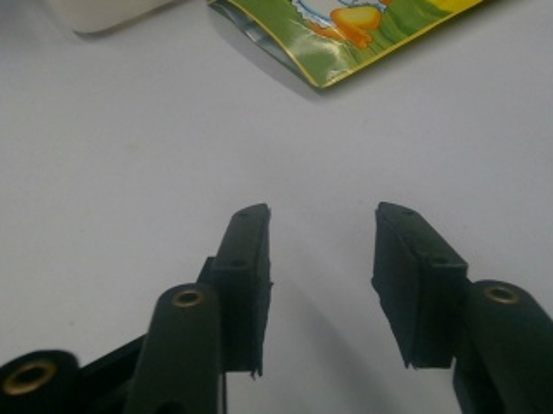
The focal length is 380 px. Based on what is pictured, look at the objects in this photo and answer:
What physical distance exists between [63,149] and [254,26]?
13.2 cm

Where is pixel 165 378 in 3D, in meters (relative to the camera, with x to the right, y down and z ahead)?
(-0.015, 0.023, 0.051)

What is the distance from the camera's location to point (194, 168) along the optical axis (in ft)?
0.606

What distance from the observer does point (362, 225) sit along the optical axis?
0.512 feet

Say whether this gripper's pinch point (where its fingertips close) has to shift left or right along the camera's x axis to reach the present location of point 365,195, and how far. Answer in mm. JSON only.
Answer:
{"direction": "right", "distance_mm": 26}

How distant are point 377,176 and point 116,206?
0.121 meters

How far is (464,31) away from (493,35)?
0.67 inches

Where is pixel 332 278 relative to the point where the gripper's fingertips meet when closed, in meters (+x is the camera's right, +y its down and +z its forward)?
(0.008, 0.021, 0.032)

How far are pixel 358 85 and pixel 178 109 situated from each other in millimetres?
101

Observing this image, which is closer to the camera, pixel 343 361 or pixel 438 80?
pixel 343 361

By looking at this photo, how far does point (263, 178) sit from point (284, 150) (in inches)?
0.76

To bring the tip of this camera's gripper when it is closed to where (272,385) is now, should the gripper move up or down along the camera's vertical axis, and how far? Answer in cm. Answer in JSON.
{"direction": "down", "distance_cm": 5.3}

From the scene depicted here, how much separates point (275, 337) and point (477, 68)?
18.4cm

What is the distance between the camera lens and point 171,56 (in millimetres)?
242

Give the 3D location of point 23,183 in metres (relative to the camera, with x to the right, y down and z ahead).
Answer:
(-0.125, -0.012, 0.190)

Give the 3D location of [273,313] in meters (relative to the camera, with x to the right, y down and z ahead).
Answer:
(-0.001, 0.039, 0.139)

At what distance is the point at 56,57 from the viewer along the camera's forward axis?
0.829ft

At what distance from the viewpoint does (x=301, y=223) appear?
160 mm

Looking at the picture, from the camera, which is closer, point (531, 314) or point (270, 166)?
point (531, 314)

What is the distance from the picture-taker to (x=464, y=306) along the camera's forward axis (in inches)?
2.62

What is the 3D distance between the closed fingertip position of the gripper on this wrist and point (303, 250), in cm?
4.2

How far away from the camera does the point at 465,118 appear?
18.5 cm

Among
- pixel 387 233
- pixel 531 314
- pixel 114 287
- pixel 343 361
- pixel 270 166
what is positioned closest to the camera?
pixel 531 314

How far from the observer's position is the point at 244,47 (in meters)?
0.239

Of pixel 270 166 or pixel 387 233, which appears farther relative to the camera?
pixel 270 166

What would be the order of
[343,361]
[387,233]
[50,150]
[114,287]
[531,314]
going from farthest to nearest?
1. [50,150]
2. [114,287]
3. [343,361]
4. [387,233]
5. [531,314]

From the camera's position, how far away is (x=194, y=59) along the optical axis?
0.778 ft
